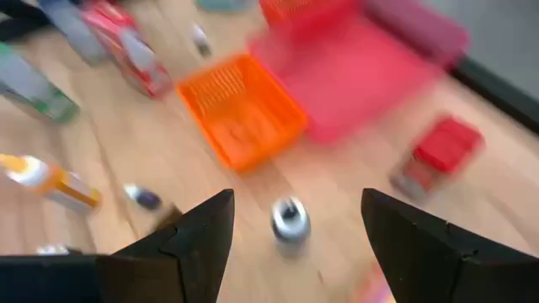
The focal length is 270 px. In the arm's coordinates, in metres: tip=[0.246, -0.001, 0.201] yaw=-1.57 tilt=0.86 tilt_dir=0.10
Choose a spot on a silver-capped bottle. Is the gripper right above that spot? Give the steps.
Silver-capped bottle: at (288, 220)
Spot straight below the gripper: (304, 262)
Offset right in the image ≈ -0.011 m
Offset up in the image ≈ 0.024 m
Image right, in the arm's axes = (cos(yaw), sin(yaw)) = (cos(-1.57), sin(-1.57)) = (0.001, -1.000)
Image up, in the arm's axes = (-sin(yaw), cos(yaw)) = (1.000, 0.001)
Move = offset right × image right + offset up × image up = -0.011 × (0.001, -1.000) + 0.024 × (1.000, 0.001) = (0.024, 0.011) m
New position = tip + move = (0.246, -0.001) + (0.024, 0.011) = (0.270, 0.010) m
Distance to move = √(0.024² + 0.011²) = 0.026 m
Lined up (within 0.02 m)? 0.026 ≥ 0.02, so no
